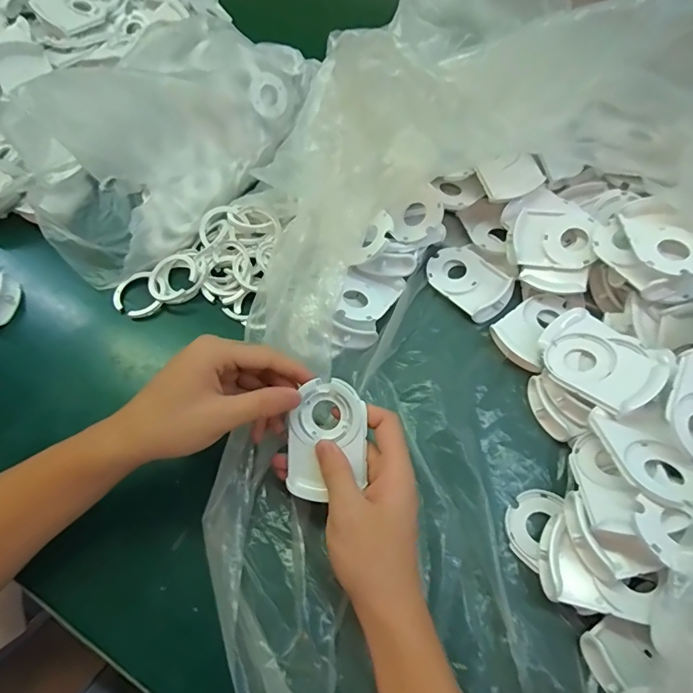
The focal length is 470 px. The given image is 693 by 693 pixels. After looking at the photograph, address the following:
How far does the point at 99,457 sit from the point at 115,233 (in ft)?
0.958

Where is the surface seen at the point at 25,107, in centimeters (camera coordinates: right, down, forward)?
(-26.9, -20.0, 39.1)

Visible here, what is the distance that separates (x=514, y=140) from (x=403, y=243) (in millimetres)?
139

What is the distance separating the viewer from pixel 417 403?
1.285 feet

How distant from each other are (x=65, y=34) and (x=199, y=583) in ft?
2.145

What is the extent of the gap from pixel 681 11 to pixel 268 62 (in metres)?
0.390

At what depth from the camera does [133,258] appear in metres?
0.442

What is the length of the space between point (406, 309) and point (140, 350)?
0.251 meters

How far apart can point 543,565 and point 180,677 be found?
25.5 cm

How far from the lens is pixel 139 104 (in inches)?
18.22

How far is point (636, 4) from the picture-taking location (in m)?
0.330

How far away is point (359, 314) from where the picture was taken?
1.350 ft

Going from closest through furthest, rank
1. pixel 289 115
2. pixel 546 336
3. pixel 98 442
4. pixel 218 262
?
pixel 98 442 → pixel 546 336 → pixel 218 262 → pixel 289 115

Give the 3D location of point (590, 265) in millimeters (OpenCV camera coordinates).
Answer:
(222, -74, 424)

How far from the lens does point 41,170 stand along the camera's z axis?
457mm

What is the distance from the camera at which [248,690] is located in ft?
0.930

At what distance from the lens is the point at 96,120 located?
45.2 centimetres

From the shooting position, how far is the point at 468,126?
0.427 m

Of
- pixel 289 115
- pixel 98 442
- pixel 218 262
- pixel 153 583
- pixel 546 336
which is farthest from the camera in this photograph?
pixel 289 115

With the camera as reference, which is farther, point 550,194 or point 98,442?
point 550,194

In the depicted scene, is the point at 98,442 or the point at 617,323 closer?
the point at 98,442

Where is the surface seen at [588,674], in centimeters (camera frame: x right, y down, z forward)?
(15.8, 21.4, 30.4)

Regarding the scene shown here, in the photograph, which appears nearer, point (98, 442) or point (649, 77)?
point (98, 442)
